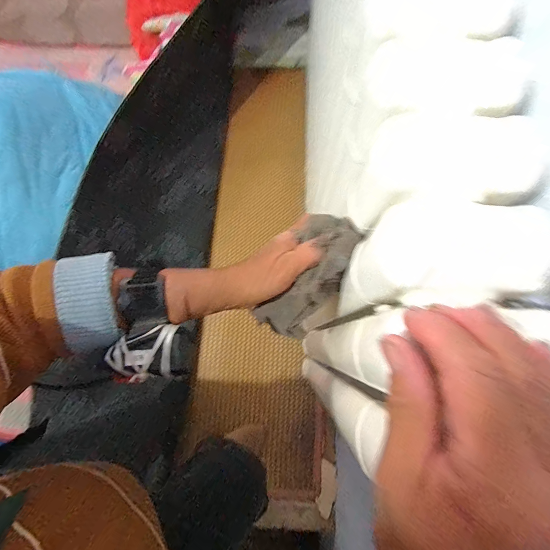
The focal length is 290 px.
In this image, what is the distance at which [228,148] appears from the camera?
3.432ft

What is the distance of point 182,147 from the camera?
95.2 centimetres

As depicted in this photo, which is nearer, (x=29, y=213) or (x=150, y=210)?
(x=29, y=213)

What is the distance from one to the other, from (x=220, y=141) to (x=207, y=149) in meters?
0.076

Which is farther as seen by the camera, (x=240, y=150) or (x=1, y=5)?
(x=1, y=5)

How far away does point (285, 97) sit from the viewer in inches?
45.77

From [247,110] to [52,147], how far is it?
673mm

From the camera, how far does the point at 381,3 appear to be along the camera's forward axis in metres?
0.205

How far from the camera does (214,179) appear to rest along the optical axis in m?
1.026

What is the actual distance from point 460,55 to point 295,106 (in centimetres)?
112.9

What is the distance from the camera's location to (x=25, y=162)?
0.680m

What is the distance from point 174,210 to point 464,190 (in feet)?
3.035

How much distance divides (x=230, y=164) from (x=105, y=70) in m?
0.652

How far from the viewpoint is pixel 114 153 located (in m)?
0.806

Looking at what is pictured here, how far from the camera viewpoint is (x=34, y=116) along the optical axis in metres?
0.699

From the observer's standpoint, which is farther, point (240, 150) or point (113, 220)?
point (240, 150)

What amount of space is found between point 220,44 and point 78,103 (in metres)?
0.497

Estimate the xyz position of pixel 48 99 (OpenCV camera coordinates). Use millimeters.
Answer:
(-582, -450, 740)

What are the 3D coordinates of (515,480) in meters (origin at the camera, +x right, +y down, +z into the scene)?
(0.068, 0.058, 0.081)

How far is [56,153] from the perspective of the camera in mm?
723

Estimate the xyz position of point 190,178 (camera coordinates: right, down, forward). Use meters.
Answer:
(-0.288, -0.325, 0.976)

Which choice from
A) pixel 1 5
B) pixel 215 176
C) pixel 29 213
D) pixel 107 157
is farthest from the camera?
pixel 1 5

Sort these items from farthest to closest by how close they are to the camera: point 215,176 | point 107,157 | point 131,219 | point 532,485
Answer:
point 215,176
point 131,219
point 107,157
point 532,485
